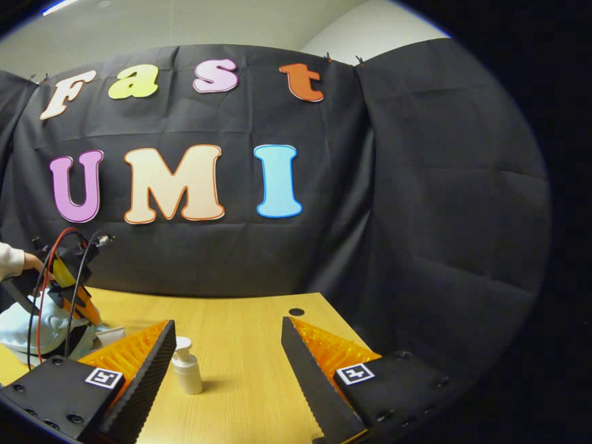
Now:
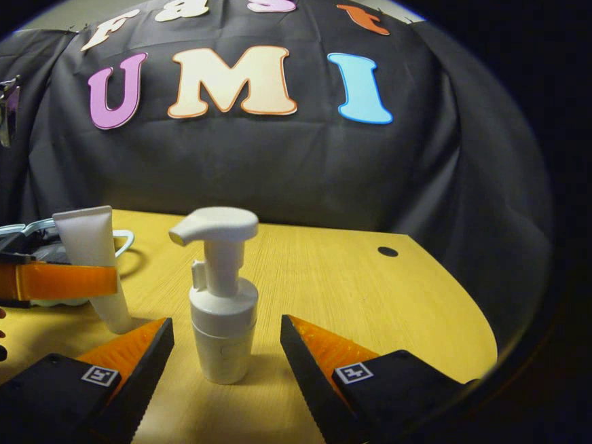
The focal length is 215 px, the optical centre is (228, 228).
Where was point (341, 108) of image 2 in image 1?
[259, 208]
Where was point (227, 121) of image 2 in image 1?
[171, 226]
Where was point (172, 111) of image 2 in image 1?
[127, 217]
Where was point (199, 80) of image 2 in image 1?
[147, 186]
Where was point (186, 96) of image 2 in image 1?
[138, 203]
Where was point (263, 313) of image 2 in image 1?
[210, 365]
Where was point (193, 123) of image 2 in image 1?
[145, 227]
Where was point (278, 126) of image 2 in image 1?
[210, 229]
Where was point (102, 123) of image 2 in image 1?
[69, 216]
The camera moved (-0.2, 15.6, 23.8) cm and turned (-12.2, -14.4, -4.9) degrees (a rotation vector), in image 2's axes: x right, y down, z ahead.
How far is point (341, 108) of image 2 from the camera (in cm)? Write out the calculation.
Same point in image 1: (259, 208)
Lens distortion: too large to triangulate
Depth ≈ 45.2 cm
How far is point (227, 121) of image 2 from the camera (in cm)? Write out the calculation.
Same point in image 1: (171, 226)
Lens distortion: too large to triangulate
Depth ≈ 53.6 cm
